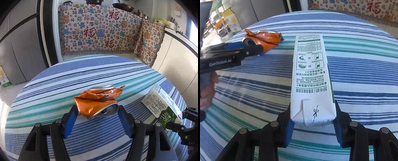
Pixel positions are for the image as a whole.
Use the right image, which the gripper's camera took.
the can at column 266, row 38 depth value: 20.7 centimetres
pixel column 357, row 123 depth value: 7.4 centimetres
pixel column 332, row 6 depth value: 71.6 centimetres
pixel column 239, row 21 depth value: 124.3 centimetres
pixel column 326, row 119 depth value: 8.9 centimetres
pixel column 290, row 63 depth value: 18.7 centimetres
